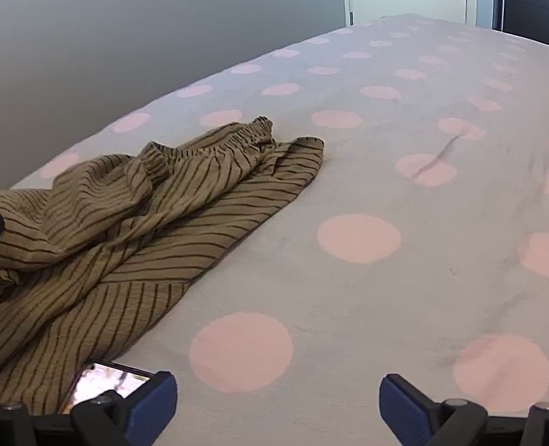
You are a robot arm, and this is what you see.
Is there a striped garment in view? Return a boolean.

True

how far is it the spot at (535, 442) to the spot at (292, 421)
Measure in m. Reply in plain English.

The vector from the spot at (535, 442) to the spot at (292, 421) has a length of 0.185 m.

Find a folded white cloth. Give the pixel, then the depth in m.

I don't see a folded white cloth.

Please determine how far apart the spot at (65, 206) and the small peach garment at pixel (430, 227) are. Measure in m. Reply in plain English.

I'd need a view that shows the small peach garment, and this one doesn't.

How far are the polka-dot bed at pixel (477, 219) and the spot at (150, 6) from each other? Measure in m. Reply in plain English.

The distance from the polka-dot bed at pixel (477, 219) to the spot at (150, 6) is 1.494 m.

